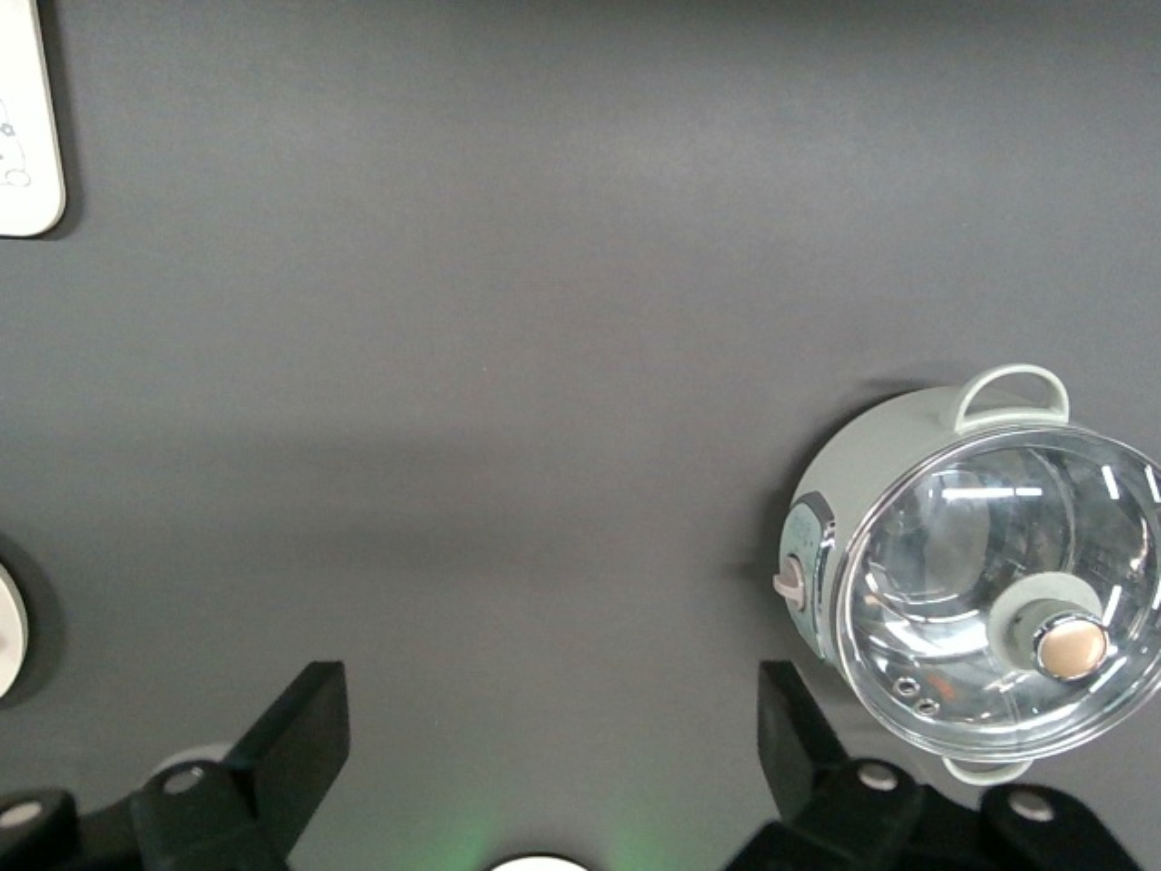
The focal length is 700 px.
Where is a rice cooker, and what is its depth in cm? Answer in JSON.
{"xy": [969, 548], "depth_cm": 54.7}
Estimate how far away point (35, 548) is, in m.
0.600
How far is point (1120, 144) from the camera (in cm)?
50.9
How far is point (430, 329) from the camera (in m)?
0.548
